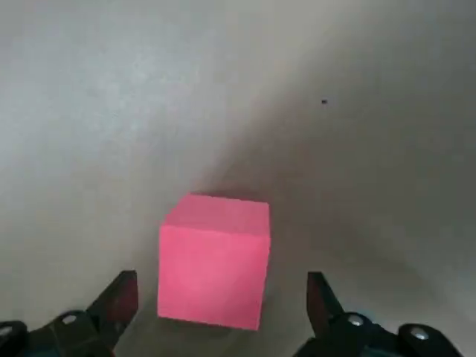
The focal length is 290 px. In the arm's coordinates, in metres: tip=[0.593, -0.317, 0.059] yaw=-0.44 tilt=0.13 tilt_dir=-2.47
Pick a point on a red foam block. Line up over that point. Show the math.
Red foam block: at (211, 264)
Going straight down, the gripper lands at: (224, 276)
Offset right in the picture ≈ -0.006 m
Offset up in the picture ≈ 0.012 m
Picture right, in the arm's axes = (cos(yaw), sin(yaw)) = (cos(-0.44), sin(-0.44)) = (0.905, -0.426)
Picture up, in the arm's axes = (-sin(yaw), cos(yaw)) = (0.426, 0.905)
Move = offset right × picture right + offset up × picture up = -0.006 × (0.905, -0.426) + 0.012 × (0.426, 0.905) = (0.000, 0.013) m
Goal = tip + move = (0.593, -0.317) + (0.000, 0.013) = (0.593, -0.304) m
Distance to move = √(0.000² + 0.013²) = 0.013 m
Lined up to begin with (within 0.02 m)? 0.013 < 0.02, so yes
